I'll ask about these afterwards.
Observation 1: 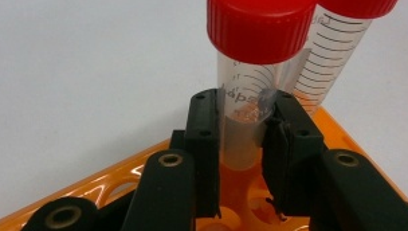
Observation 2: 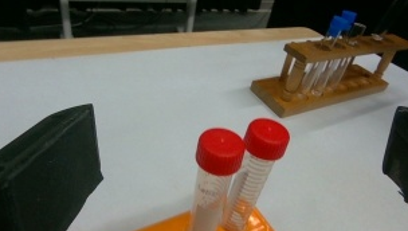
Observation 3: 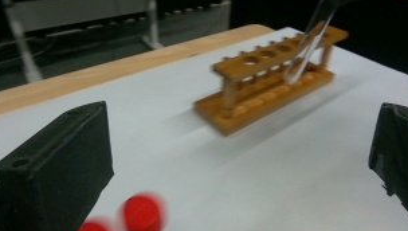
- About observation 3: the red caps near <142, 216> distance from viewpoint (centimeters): 14
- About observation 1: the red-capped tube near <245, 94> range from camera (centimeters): 7
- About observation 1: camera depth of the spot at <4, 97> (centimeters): 18
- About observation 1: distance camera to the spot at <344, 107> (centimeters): 18
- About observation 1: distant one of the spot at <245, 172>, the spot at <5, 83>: spot at <5, 83>
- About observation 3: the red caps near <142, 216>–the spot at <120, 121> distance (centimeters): 26
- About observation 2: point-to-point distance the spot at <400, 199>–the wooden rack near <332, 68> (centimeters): 17
